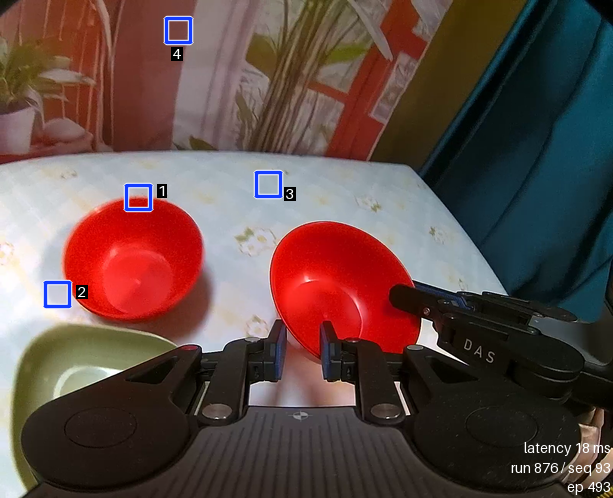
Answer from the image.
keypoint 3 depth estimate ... 387 mm
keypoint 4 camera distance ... 282 mm
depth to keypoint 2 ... 191 mm
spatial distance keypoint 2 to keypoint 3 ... 298 mm
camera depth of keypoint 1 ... 230 mm
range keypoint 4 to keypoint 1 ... 275 mm
